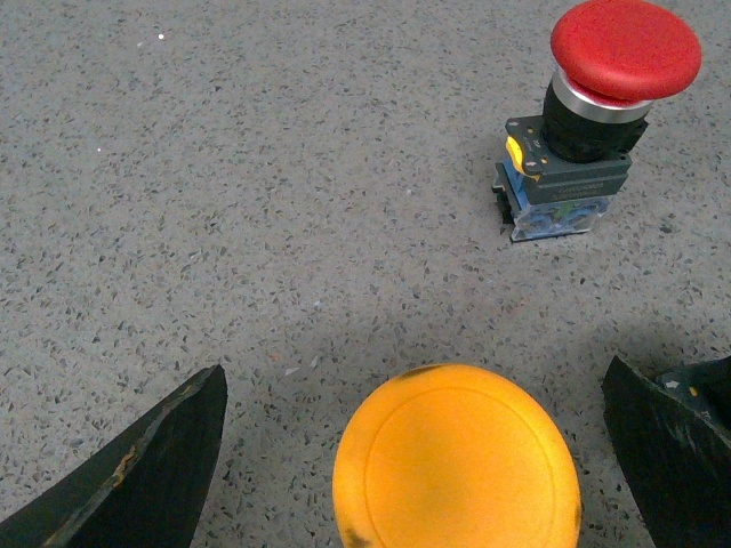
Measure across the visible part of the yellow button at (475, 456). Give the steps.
Real span: about 3.9 cm
Edges: (337, 456), (570, 456)
Span in pixels = 570 - 337 = 233 px
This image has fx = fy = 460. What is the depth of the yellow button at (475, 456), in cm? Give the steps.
Depth = focal length * real span / span in pixels = 460 * 3.9 / 233 = 7.7 cm
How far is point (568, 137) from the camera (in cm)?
13.8
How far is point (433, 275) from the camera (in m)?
0.170
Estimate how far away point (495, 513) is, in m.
0.071
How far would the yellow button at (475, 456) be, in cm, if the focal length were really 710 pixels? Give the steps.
Depth = focal length * real span / span in pixels = 710 * 3.9 / 233 = 11.9 cm
